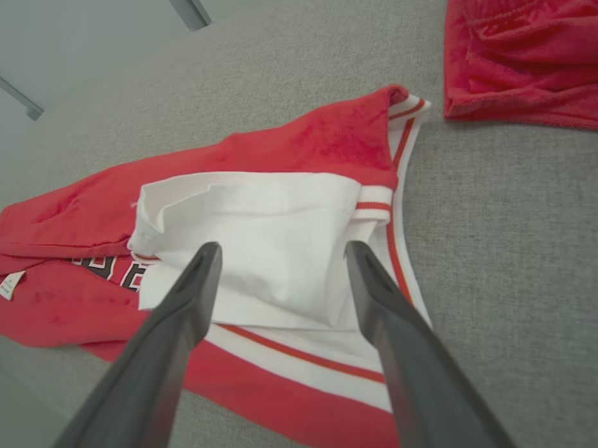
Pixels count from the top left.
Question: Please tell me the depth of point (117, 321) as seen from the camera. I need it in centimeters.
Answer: 18.8 centimeters.

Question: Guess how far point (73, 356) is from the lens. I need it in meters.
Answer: 0.230 meters.

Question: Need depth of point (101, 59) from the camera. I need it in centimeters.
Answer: 88.5 centimeters.

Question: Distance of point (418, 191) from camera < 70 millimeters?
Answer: No.

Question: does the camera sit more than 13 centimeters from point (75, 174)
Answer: Yes.

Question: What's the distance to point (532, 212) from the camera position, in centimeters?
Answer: 13.6 centimeters.

